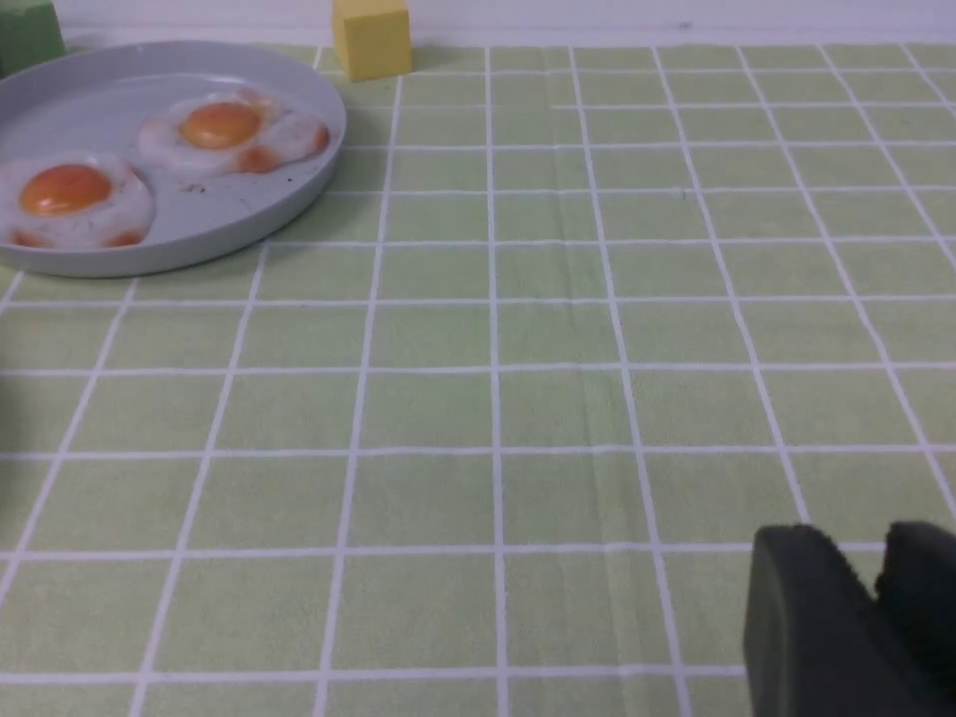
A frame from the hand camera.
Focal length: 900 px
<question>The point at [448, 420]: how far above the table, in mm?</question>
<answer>0 mm</answer>
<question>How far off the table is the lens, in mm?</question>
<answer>228 mm</answer>
